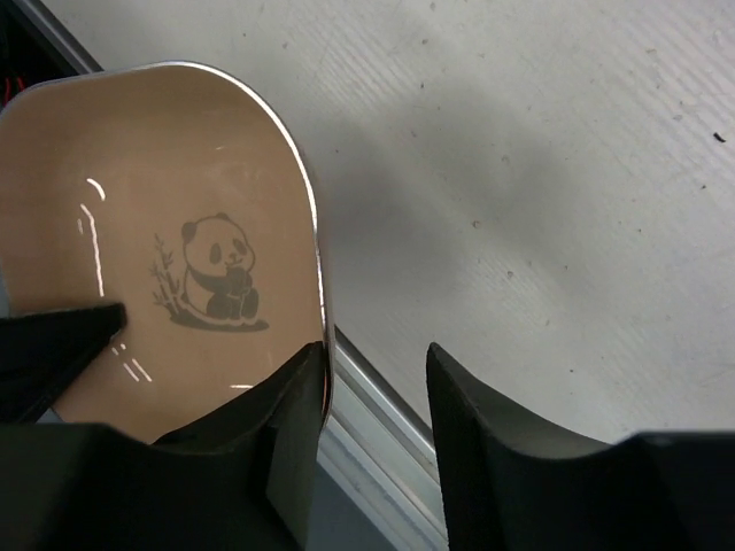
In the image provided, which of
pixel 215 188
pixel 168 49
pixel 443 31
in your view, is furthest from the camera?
pixel 168 49

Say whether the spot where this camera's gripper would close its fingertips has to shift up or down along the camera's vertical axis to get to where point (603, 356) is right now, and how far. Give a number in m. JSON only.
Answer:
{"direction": "down", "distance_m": 0.020}

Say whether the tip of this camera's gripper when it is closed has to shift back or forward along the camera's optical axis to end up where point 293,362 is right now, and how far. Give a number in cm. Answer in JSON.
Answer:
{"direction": "back", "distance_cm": 2.5}

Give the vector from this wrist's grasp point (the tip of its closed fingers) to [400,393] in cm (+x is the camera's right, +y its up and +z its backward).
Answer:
(1.7, -5.4, -14.4)

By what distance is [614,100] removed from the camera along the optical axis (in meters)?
0.196

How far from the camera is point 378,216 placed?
0.260 metres

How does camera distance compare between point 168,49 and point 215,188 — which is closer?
point 215,188

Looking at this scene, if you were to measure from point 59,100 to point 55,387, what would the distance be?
0.112m

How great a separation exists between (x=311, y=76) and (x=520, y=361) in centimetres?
19.7

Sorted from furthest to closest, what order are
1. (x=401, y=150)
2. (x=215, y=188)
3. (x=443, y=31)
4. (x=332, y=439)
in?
(x=332, y=439) → (x=401, y=150) → (x=443, y=31) → (x=215, y=188)

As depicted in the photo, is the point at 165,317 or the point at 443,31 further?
the point at 443,31

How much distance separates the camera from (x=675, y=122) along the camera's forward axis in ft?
0.622

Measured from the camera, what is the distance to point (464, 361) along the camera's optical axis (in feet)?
0.876

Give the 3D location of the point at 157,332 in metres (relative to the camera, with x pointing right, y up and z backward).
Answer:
(-0.095, -0.022, -0.195)

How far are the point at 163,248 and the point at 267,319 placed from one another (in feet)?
0.176

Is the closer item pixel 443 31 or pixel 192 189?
pixel 192 189

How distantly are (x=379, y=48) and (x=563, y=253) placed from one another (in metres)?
0.139

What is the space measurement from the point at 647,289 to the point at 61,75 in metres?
0.391

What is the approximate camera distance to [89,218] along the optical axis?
0.188m

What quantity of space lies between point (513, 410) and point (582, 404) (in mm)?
183

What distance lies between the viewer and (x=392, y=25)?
22.4 centimetres

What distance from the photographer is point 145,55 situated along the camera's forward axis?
29.2 centimetres

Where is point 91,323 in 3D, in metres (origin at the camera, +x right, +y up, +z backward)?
(-0.121, -0.017, -0.190)

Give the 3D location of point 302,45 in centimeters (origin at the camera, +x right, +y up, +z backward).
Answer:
(-4.1, 13.0, -24.6)

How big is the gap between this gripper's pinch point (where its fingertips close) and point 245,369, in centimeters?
6.4

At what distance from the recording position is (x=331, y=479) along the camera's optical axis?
1.114 ft

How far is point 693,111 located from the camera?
7.32 inches
